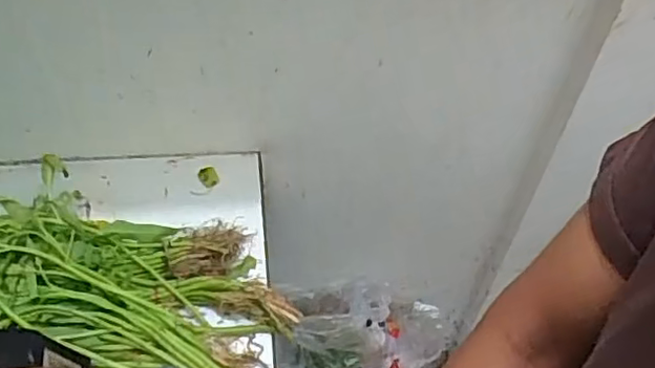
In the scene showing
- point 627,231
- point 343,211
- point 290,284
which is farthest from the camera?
point 290,284

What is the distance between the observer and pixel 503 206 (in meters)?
1.153

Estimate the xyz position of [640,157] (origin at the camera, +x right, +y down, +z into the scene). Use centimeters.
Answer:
(16.2, -1.4, 32.6)

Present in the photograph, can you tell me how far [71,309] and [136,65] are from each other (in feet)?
1.118

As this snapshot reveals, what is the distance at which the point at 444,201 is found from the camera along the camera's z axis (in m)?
1.123

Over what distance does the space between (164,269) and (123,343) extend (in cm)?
11.1

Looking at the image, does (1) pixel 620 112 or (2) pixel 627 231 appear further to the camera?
(1) pixel 620 112

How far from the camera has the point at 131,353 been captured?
72.1 centimetres

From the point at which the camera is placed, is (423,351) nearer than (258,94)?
No

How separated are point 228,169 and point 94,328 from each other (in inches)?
13.06

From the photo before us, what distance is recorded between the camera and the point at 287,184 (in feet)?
3.452

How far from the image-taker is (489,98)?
964 mm

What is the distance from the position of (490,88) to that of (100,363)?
2.137 feet

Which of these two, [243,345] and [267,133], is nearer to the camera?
[243,345]

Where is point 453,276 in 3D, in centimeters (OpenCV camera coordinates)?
(25.7, 18.7, 129.0)

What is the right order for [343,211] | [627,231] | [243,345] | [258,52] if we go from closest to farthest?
[627,231] → [243,345] → [258,52] → [343,211]

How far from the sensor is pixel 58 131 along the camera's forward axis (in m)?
0.920

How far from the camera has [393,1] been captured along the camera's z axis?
821mm

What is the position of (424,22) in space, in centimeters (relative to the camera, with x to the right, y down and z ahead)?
(13.2, -21.9, 85.5)

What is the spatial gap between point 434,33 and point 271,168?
0.338m

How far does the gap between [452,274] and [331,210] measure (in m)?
0.337

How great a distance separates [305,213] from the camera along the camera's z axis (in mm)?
1096

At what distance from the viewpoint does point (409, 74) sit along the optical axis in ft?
3.019
